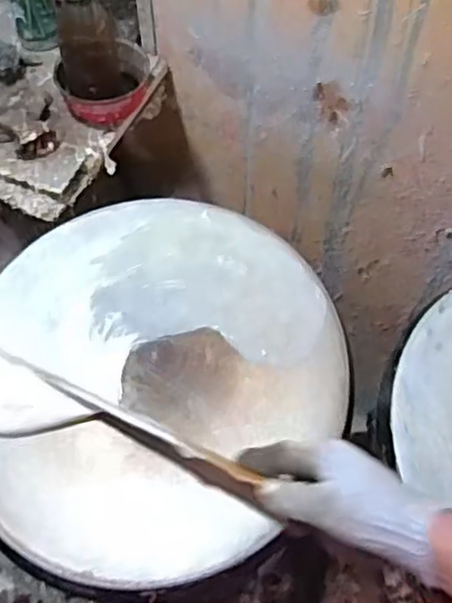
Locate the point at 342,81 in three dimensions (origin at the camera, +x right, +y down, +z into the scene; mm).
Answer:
(157, -298, 873)

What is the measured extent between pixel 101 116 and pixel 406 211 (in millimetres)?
472

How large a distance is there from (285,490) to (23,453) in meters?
0.255

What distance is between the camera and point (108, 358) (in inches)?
28.17

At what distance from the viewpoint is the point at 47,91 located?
3.097ft

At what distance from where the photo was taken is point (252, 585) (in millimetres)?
930

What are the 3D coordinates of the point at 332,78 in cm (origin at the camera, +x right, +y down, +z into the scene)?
(14.4, -30.4, 87.8)

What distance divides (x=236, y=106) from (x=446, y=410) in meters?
0.554

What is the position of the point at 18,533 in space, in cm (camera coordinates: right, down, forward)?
(-18.1, 19.4, 66.2)

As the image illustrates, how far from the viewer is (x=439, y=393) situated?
28.58 inches

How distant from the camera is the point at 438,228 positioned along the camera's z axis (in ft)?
3.356

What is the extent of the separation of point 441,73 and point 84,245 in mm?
468

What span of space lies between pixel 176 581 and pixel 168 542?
3.2 cm

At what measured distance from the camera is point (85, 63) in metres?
0.849

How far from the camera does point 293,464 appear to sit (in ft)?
1.981

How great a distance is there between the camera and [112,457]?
688mm

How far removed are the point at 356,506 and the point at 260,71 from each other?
616 millimetres

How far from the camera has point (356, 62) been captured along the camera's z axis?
0.831 m
